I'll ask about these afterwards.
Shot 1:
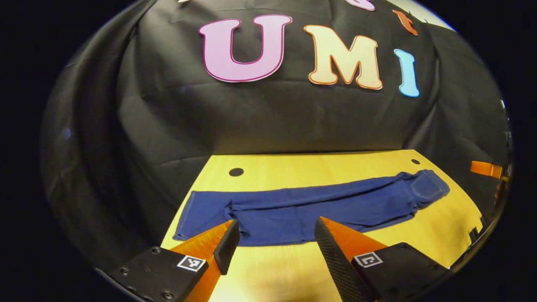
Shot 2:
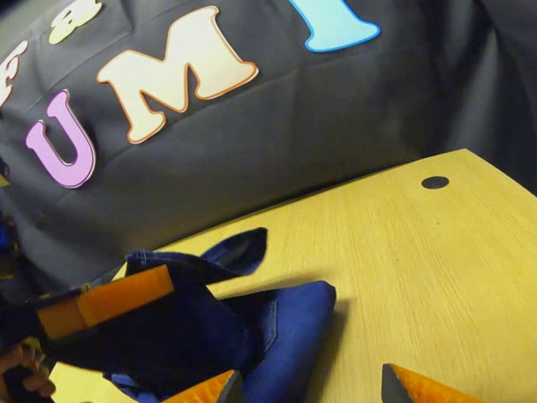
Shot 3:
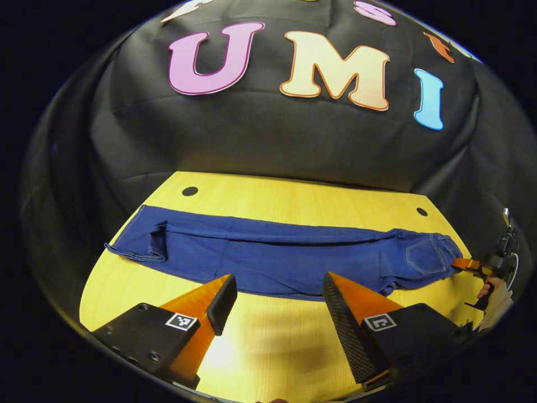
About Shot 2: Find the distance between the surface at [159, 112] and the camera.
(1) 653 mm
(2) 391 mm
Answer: 1
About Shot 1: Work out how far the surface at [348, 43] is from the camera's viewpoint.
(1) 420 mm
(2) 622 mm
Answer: 1
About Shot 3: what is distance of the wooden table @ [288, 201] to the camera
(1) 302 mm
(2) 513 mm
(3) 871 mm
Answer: 2
